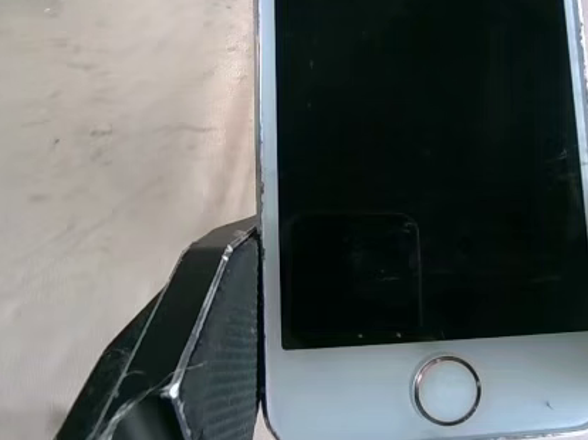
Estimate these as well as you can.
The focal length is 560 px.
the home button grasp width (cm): 1.0
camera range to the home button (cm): 8.5
